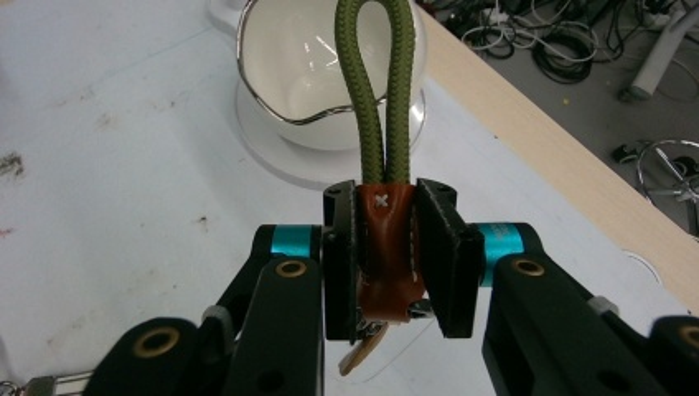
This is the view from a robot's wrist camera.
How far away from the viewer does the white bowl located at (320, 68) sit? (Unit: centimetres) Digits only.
31.3

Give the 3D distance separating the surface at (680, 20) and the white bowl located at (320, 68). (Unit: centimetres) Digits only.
167.0

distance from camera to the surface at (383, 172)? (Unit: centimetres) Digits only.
9.2

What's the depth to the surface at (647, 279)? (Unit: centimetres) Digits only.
28.5

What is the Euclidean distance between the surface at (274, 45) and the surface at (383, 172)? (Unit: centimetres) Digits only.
22.6

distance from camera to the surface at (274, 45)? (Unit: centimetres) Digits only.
27.8

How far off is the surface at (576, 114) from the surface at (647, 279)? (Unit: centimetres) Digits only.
111.8

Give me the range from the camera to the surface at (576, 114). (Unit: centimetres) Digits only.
120.6

